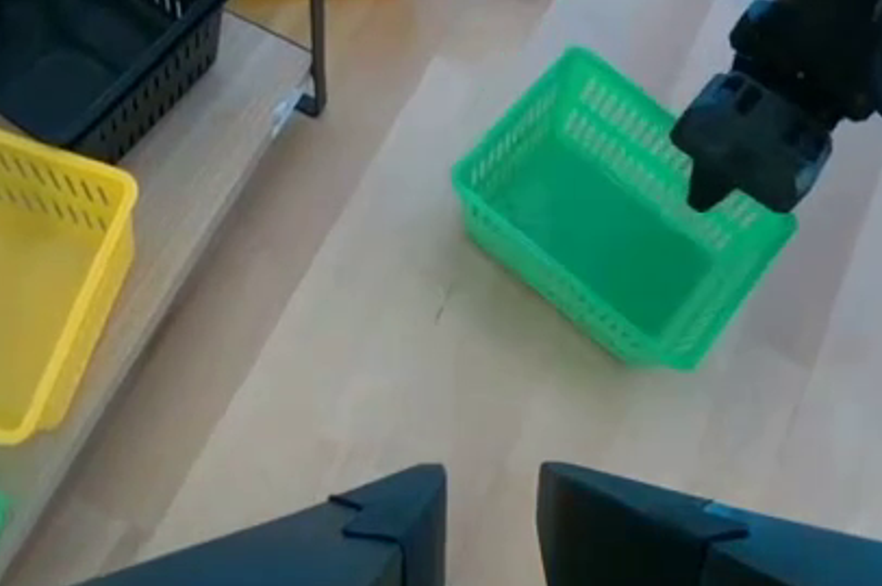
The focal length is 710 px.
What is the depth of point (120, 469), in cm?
34.8
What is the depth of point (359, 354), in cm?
38.0
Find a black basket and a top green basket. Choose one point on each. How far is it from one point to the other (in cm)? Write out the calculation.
Black basket: pixel (81, 59), depth ≈ 33.6 cm
Top green basket: pixel (646, 268), depth ≈ 41.4 cm
Gap in the image plane ≈ 30.9 cm
Depth gap = 41.4 - 33.6 = 7.8 cm
Straight-line distance = sqrt(gap in the image plane^2 + depth gap^2) = sqrt(30.9^2 + 7.8^2) = 31.9 cm
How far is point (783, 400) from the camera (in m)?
0.414
